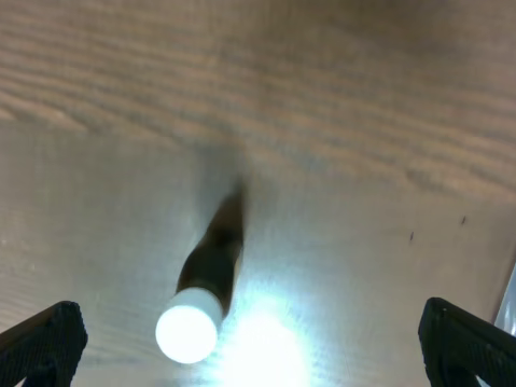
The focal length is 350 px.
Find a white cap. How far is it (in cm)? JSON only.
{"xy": [190, 321], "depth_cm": 16.5}
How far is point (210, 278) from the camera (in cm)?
19.3
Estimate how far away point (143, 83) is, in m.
0.261
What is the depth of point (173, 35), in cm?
25.4
